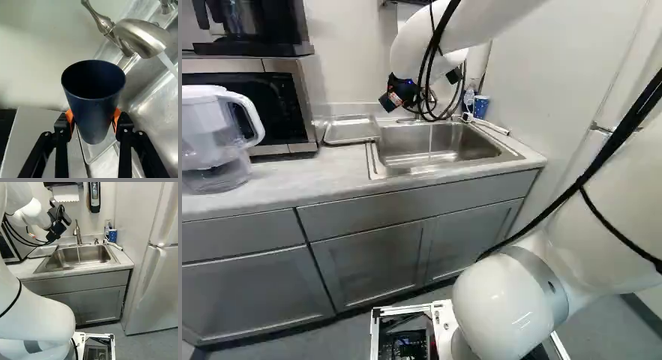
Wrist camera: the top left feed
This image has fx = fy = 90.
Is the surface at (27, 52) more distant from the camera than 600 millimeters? no
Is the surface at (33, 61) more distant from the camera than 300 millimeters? yes
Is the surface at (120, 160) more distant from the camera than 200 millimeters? no
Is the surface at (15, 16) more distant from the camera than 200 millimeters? yes
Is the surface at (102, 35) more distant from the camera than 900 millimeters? no
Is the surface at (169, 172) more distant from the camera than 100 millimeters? yes
